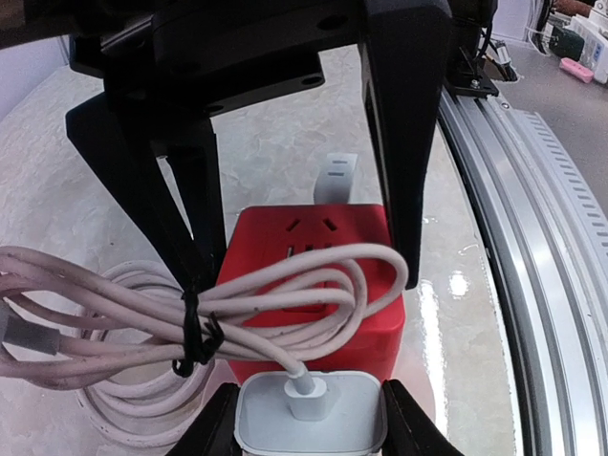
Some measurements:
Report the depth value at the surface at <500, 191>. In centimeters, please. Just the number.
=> 25.0
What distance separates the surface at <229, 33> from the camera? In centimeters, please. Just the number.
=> 6.6
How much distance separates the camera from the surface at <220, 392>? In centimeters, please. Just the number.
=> 8.4
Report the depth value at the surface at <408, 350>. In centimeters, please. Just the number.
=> 17.4
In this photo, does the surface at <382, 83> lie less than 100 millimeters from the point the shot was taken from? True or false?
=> true
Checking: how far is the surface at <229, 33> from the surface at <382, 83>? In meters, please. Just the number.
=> 0.036
